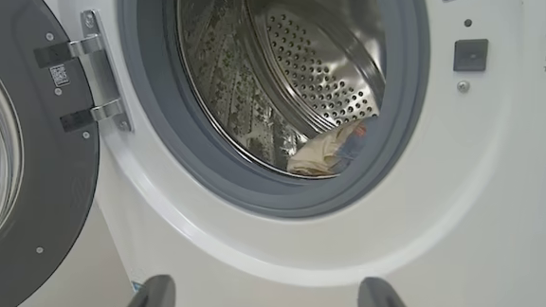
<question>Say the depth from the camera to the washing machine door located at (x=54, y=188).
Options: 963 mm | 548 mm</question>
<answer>548 mm</answer>
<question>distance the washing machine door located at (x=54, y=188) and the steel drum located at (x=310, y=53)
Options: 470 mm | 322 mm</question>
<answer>470 mm</answer>
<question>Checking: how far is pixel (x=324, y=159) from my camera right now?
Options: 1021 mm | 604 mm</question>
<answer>604 mm</answer>
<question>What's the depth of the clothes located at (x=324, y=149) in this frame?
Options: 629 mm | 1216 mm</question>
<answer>629 mm</answer>
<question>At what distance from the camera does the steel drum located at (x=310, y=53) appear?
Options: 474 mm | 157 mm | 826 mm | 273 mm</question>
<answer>826 mm</answer>
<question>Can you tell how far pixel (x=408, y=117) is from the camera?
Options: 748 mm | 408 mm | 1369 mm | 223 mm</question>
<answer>408 mm</answer>
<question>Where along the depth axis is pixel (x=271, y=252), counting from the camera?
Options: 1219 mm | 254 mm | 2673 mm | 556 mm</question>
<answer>556 mm</answer>
